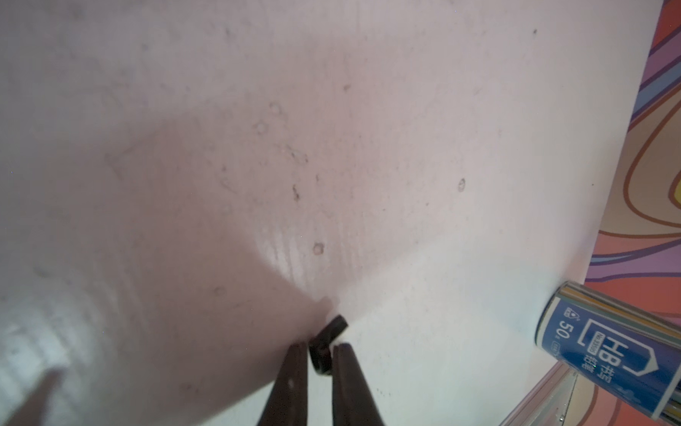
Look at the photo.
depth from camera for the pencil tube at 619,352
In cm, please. Approx. 20.1 centimeters
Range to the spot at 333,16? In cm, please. Approx. 7.3 centimeters
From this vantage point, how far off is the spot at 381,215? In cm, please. Approx. 10.2 centimeters
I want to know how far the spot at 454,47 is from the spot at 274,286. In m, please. Approx. 0.107 meters
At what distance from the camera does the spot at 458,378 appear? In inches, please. Approx. 7.1 inches
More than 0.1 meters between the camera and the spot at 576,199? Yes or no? Yes
